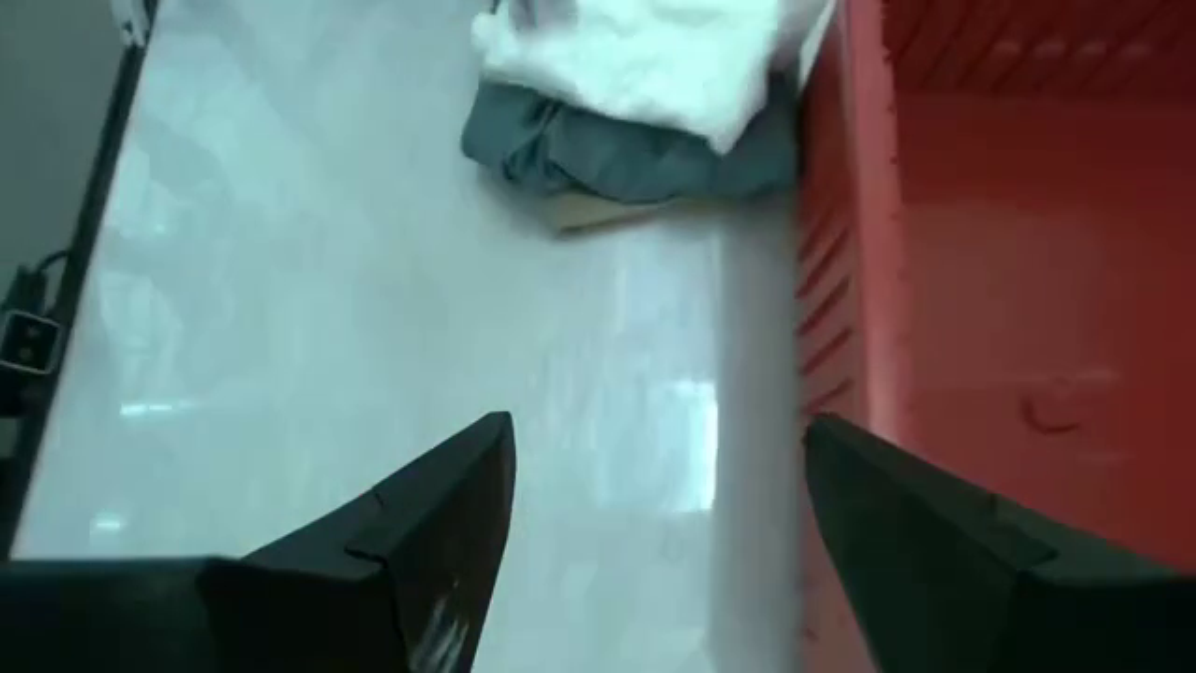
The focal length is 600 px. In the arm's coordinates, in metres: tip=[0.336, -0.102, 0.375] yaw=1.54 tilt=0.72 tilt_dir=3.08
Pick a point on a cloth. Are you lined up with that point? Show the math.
Cloth: pixel (554, 148)
Where the gripper would land if lowered straight down: (603, 535)
Offset right in the picture ≈ -0.043 m
Offset up in the picture ≈ 0.288 m
Picture right, in the arm's axes = (cos(yaw), sin(yaw)) = (cos(1.54), sin(1.54)) = (0.031, 1.000)
Picture up, in the arm's axes = (-sin(yaw), cos(yaw)) = (-1.000, 0.031)
Move = offset right × picture right + offset up × picture up = -0.043 × (0.031, 1.000) + 0.288 × (-1.000, 0.031) = (-0.289, -0.034) m
New position = tip + move = (0.336, -0.102) + (-0.289, -0.034) = (0.047, -0.136) m
Length of the move = √((-0.289)² + (-0.034)²) = 0.291 m
Lined up (within 0.02 m)? 0.291 ≥ 0.02, so no
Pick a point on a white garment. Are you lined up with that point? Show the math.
White garment: pixel (654, 62)
Where the gripper would land if lowered straight down: (603, 535)
Offset right in the picture ≈ 0.035 m
Offset up in the picture ≈ 0.345 m
Picture right, in the arm's axes = (cos(yaw), sin(yaw)) = (cos(1.54), sin(1.54)) = (0.031, 1.000)
Picture up, in the arm's axes = (-sin(yaw), cos(yaw)) = (-1.000, 0.031)
Move = offset right × picture right + offset up × picture up = 0.035 × (0.031, 1.000) + 0.345 × (-1.000, 0.031) = (-0.344, 0.046) m
New position = tip + move = (0.336, -0.102) + (-0.344, 0.046) = (-0.008, -0.056) m
Length of the move = √((-0.344)² + 0.046²) = 0.347 m
Lined up (within 0.02 m)? 0.347 ≥ 0.02, so no
